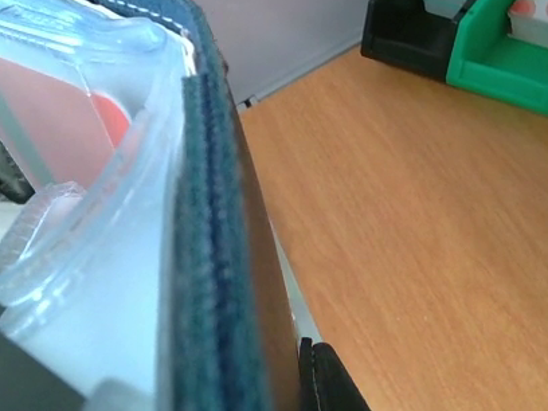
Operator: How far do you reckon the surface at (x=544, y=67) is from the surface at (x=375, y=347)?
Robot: 36 cm
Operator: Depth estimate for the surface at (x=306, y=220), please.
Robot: 59 cm
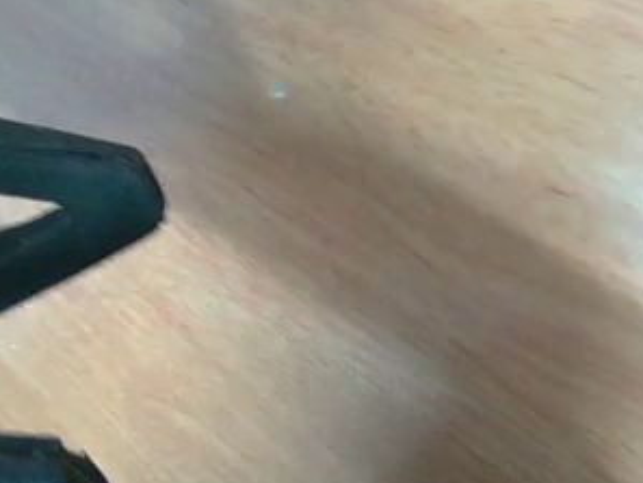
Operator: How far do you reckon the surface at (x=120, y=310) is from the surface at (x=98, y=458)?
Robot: 6 cm
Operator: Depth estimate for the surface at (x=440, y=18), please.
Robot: 13 cm
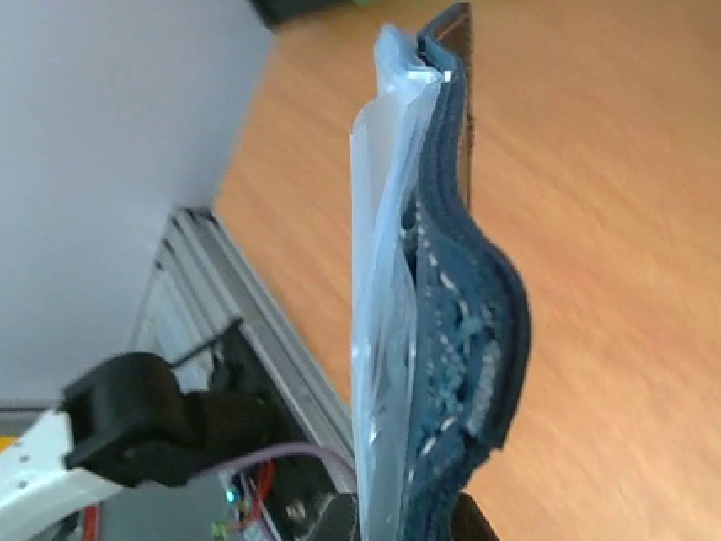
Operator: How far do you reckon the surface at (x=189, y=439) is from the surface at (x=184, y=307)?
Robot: 26 cm
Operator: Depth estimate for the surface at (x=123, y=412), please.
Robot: 45 cm
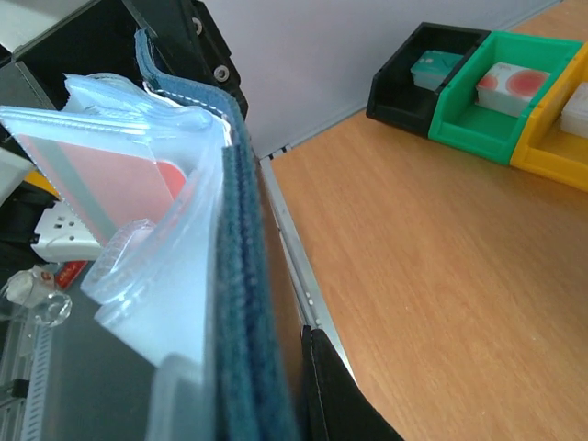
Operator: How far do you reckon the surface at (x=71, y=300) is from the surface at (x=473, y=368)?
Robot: 70 cm
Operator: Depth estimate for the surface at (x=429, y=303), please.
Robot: 45 cm
